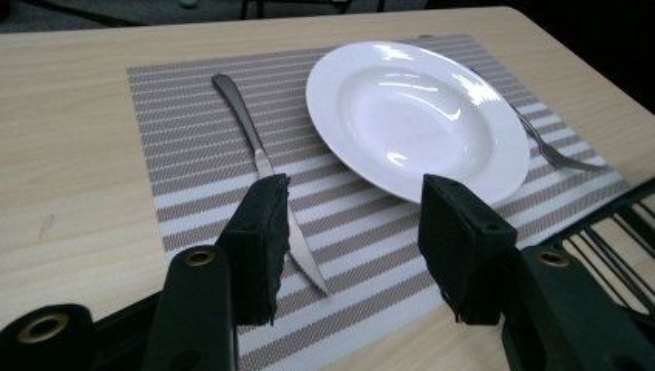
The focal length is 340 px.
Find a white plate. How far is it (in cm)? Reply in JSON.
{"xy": [413, 119], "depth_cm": 34.0}
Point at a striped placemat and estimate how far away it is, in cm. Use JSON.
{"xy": [357, 221], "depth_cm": 26.5}
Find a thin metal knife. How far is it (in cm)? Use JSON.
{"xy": [302, 252], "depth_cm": 23.8}
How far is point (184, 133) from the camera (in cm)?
28.1
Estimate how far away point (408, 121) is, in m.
0.337
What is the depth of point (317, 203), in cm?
26.8
